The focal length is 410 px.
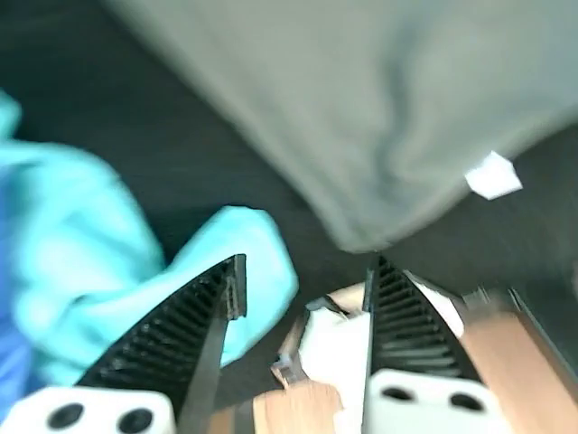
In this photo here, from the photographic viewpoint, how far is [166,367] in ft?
0.278

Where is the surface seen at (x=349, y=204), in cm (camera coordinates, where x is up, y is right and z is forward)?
(0.6, 3.1, 20.4)

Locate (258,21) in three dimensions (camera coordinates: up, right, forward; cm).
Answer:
(7.5, -1.1, 15.7)

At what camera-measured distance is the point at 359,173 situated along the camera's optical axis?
0.197 meters

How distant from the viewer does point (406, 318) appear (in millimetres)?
99

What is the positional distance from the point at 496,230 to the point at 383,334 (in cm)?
15.2

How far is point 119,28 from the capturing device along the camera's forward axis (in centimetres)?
14.5

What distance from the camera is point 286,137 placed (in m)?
0.182

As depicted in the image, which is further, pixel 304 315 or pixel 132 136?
pixel 304 315

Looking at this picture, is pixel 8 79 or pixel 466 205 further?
pixel 466 205

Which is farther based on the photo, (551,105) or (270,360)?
(270,360)

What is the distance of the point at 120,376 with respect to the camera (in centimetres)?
8.1

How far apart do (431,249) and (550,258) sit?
7.5 centimetres

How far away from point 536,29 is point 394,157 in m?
0.074

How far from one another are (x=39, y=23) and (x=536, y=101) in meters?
0.198

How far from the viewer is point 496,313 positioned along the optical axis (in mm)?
256

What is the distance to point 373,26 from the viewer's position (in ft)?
0.542
